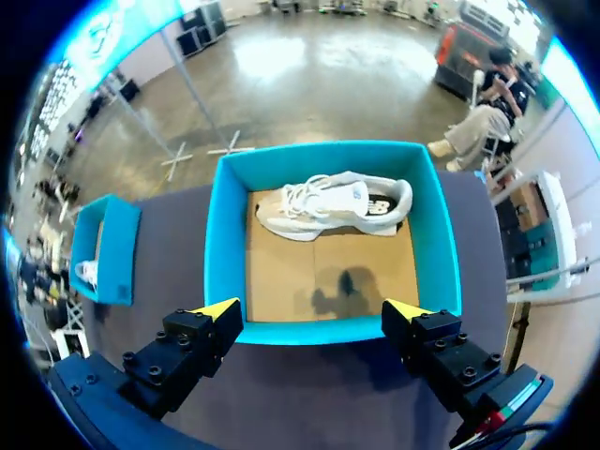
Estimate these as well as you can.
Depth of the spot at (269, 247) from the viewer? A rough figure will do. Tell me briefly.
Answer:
Measured from the camera, the spot at (269, 247) is 40 centimeters away.
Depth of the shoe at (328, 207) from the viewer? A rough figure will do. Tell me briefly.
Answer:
Measured from the camera, the shoe at (328, 207) is 31 centimeters away.
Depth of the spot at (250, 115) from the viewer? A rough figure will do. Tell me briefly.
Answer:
Measured from the camera, the spot at (250, 115) is 161 centimeters away.
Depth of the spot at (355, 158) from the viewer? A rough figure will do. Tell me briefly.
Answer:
Measured from the camera, the spot at (355, 158) is 34 centimeters away.
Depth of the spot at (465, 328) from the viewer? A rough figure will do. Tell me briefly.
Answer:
Measured from the camera, the spot at (465, 328) is 32 centimeters away.
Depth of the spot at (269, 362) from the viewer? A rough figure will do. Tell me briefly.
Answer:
Measured from the camera, the spot at (269, 362) is 33 centimeters away.
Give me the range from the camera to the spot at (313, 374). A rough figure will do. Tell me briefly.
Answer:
In camera coordinates, the spot at (313, 374) has a depth of 32 centimeters.
